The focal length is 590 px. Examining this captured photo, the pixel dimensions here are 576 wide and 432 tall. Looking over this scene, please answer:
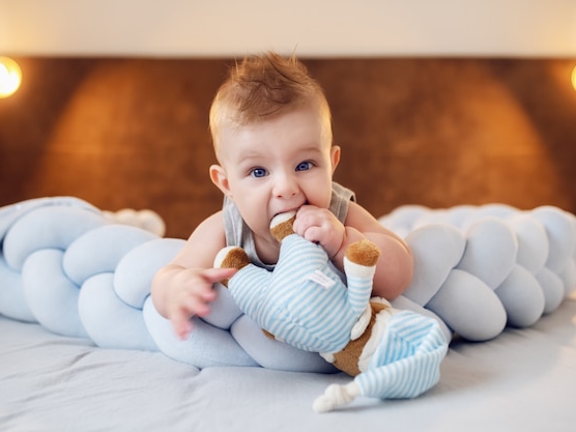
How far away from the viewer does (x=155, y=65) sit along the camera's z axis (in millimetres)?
2720

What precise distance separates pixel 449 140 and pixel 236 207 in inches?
78.8

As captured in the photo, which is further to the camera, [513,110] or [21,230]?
[513,110]

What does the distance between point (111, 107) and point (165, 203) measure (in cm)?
51

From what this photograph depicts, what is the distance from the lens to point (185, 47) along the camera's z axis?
110 inches

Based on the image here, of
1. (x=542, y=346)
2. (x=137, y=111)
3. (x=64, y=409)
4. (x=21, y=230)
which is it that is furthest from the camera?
(x=137, y=111)

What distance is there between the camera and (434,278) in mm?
957

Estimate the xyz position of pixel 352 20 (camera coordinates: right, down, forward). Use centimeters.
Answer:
(31, -92, 280)

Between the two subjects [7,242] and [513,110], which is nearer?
[7,242]

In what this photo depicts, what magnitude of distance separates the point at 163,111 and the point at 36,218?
64.8 inches

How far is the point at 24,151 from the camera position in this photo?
2.74 metres

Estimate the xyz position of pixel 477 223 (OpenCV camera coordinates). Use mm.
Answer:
(343, 13, 1080)

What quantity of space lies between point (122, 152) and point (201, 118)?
1.30 ft

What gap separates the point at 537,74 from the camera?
109 inches

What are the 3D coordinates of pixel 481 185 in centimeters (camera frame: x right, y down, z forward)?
(89, -14, 276)

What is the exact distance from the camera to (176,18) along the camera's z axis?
2.79 meters

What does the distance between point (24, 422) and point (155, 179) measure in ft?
7.02

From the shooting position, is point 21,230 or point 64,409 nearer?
point 64,409

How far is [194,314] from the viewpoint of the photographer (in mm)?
832

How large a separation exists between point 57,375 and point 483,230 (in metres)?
0.73

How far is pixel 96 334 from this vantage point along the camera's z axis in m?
0.96

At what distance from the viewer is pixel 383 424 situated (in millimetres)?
627

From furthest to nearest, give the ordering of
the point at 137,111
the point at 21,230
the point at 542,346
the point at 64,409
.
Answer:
the point at 137,111 > the point at 21,230 > the point at 542,346 > the point at 64,409
